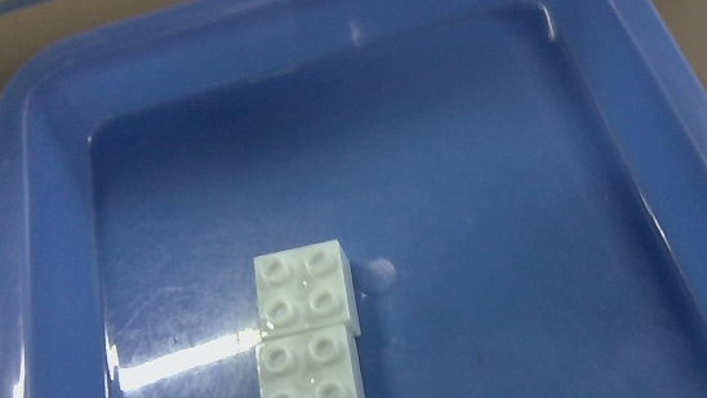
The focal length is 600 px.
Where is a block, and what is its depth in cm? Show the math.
Pixel: (307, 370)
Edges: (261, 392), (358, 374)
Span in pixels = √((358 − 261)² + (392 − 374)²) = 99 px
True span ≈ 3.4 cm
Distance from the camera = focal length × true span ÷ span in pixels = 600 × 3.4 ÷ 99 = 20.6 cm
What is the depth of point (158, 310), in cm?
23.9
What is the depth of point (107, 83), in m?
0.264
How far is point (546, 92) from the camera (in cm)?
25.8
